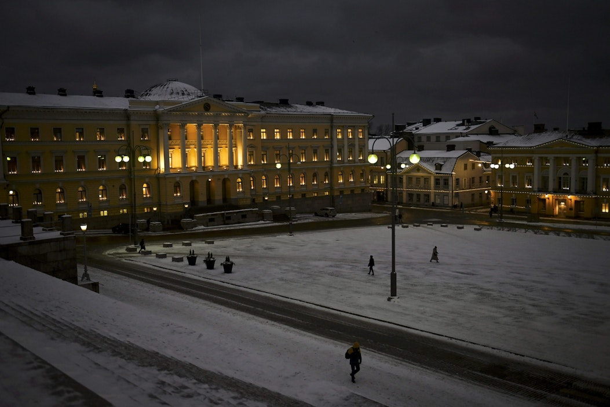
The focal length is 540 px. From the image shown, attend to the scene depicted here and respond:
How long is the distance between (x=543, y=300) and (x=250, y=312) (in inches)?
648

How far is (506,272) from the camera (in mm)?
38062

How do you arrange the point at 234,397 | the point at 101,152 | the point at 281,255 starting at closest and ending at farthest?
the point at 234,397, the point at 281,255, the point at 101,152

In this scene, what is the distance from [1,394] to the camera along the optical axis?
1339cm

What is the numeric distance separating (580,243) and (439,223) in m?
21.0

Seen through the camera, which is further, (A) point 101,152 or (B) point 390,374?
(A) point 101,152

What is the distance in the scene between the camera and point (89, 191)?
62969 mm

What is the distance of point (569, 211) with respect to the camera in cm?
7631

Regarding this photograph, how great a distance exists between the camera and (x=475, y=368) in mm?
20797

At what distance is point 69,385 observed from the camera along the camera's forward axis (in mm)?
14266

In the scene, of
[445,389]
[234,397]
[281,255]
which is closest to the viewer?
[234,397]

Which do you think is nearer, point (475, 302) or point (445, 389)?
point (445, 389)

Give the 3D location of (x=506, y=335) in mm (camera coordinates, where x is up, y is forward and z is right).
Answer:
(-6021, 24484, 9170)

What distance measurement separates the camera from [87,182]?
62.9m

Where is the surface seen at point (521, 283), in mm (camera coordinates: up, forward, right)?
(-5142, 34750, 13987)

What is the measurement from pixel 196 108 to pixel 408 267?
4027cm

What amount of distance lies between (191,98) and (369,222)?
2882cm

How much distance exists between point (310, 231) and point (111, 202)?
79.2ft

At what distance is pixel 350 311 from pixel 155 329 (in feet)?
37.1

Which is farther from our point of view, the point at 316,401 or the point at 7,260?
the point at 7,260

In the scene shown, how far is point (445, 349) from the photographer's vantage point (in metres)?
22.9

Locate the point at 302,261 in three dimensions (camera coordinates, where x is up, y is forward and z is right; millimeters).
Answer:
(-4615, 43094, -186)

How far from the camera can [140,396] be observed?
14.3 metres
